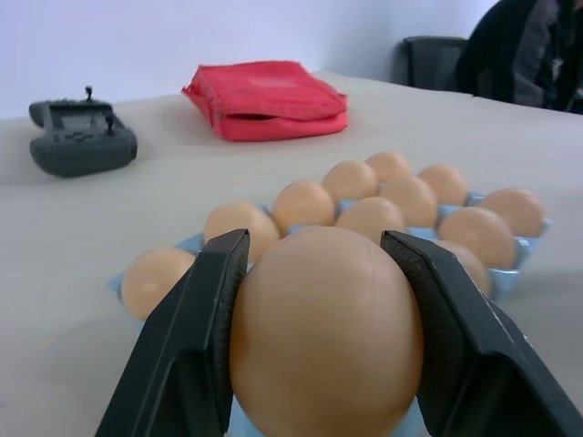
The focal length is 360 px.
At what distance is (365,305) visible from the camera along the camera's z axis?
67mm

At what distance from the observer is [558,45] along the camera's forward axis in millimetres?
927

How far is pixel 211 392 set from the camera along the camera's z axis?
6.2 cm

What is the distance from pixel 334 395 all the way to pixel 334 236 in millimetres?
33

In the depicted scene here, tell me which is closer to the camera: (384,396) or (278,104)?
(384,396)

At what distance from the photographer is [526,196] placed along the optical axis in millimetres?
231

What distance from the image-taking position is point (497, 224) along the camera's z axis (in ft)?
0.67

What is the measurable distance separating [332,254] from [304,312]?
1.4 centimetres

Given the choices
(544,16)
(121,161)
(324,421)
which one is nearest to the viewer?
(324,421)

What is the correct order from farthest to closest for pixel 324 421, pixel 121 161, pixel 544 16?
pixel 544 16 → pixel 121 161 → pixel 324 421

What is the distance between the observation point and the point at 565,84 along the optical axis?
3.150 ft

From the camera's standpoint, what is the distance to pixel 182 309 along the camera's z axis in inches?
2.51

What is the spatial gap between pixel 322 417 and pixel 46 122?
484 millimetres

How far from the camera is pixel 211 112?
1.584ft

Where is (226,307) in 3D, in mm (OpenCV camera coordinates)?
(-12, 17, 70)

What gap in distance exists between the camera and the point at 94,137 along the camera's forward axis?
38.8 centimetres

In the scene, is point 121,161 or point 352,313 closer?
point 352,313

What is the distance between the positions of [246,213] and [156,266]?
0.06 meters

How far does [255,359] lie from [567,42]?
1228mm

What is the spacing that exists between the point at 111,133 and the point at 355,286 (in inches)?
16.14

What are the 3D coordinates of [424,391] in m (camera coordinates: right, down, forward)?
(0.027, 0.034, 0.071)

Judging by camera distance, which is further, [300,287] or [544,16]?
[544,16]

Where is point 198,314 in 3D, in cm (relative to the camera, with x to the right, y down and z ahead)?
(-1.6, 1.6, 6.2)
